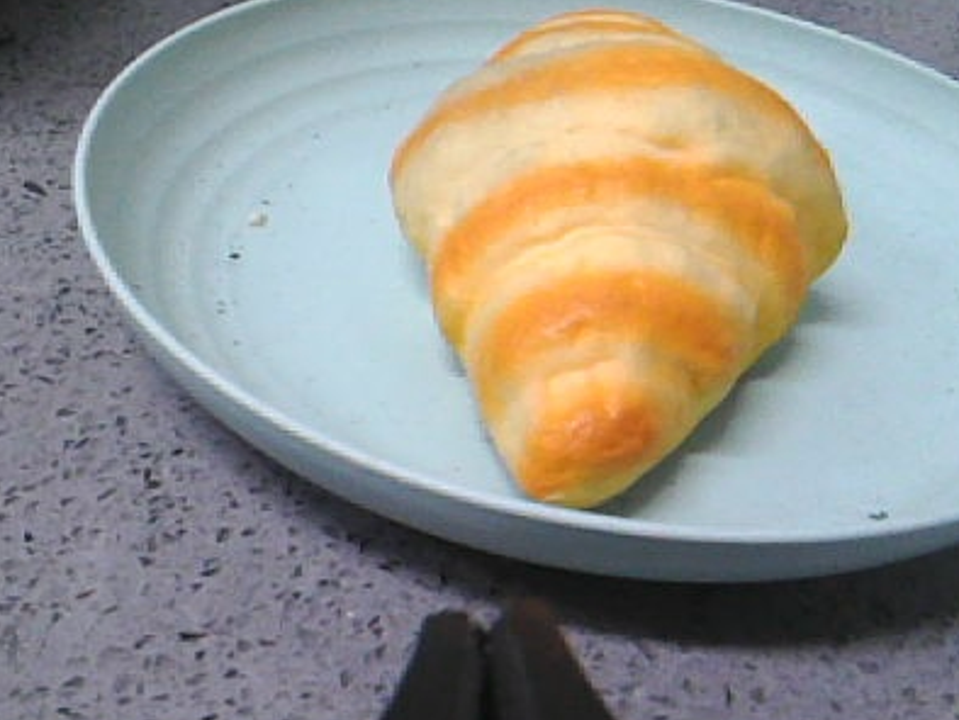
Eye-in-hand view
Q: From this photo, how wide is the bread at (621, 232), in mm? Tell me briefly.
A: The estimated width of the bread at (621, 232) is 74 mm.
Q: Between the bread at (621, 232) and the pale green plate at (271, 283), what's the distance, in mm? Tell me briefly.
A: distance from the bread at (621, 232) to the pale green plate at (271, 283) is roughly 76 mm
